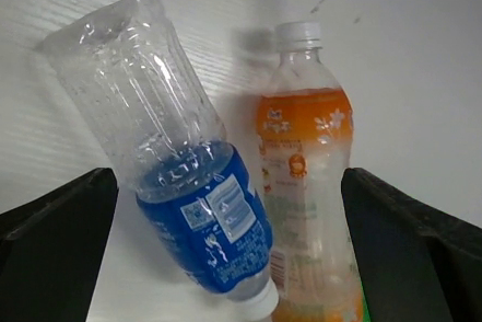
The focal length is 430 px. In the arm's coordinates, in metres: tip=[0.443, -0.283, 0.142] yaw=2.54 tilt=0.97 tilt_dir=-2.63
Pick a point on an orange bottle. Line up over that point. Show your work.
Orange bottle: pixel (304, 112)
Where the gripper would land: (150, 156)
Error right in the image ≈ 0.092 m
Error up in the image ≈ 0.021 m
Image right, in the arm's axes = (cos(yaw), sin(yaw)) = (cos(2.54), sin(2.54)) = (-0.824, 0.566)
Image up, in the arm's axes = (-sin(yaw), cos(yaw)) = (-0.566, -0.824)
Move = error right × image right + error up × image up = 0.092 × (-0.824, 0.566) + 0.021 × (-0.566, -0.824) = (-0.088, 0.035) m
Target = tip + move = (0.443, -0.283) + (-0.088, 0.035) = (0.355, -0.248) m
Distance to move = √((-0.088)² + 0.035²) = 0.095 m
Lined up before moving (within 0.02 m)? 0.095 ≥ 0.02, so no
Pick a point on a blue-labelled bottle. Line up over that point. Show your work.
Blue-labelled bottle: pixel (120, 62)
Where the gripper would land: (150, 156)
Error right in the image ≈ -0.014 m
Error up in the image ≈ 0.045 m
Image right, in the arm's axes = (cos(yaw), sin(yaw)) = (cos(2.54), sin(2.54)) = (-0.824, 0.566)
Image up, in the arm's axes = (-sin(yaw), cos(yaw)) = (-0.566, -0.824)
Move = error right × image right + error up × image up = -0.014 × (-0.824, 0.566) + 0.045 × (-0.566, -0.824) = (-0.014, -0.045) m
Target = tip + move = (0.443, -0.283) + (-0.014, -0.045) = (0.429, -0.328) m
Distance to move = √((-0.014)² + (-0.045)²) = 0.047 m
Lined up before moving (within 0.02 m)? 0.047 ≥ 0.02, so no
